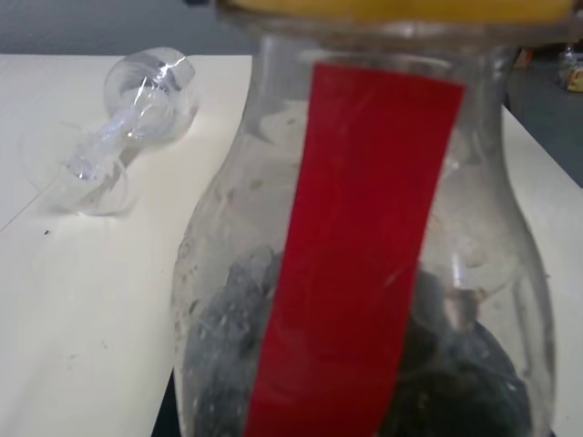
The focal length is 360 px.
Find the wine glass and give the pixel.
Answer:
[137,108]

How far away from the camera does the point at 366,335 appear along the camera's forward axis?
9.1cm

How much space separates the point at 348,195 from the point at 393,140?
0.039m

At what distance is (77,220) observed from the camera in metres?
0.255

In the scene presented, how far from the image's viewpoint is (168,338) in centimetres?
18.5

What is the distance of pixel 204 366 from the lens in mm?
105

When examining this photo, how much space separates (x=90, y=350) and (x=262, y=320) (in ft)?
0.430

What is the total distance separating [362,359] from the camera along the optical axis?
0.086 m

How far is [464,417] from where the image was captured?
67 millimetres

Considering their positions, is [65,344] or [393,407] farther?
[65,344]

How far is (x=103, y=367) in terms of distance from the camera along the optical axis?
173mm

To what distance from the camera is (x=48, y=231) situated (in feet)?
0.807

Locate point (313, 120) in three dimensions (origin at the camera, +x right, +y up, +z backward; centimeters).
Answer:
(0.8, 3.3, -11.8)

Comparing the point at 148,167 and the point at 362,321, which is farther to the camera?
the point at 148,167

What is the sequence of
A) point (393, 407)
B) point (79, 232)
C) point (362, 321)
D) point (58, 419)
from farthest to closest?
point (79, 232), point (58, 419), point (362, 321), point (393, 407)

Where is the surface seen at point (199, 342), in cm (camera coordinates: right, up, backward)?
(-3.0, -4.1, -12.0)

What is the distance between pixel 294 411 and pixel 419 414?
2.8 cm

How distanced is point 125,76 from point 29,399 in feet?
0.835

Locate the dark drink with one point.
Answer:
[436,365]
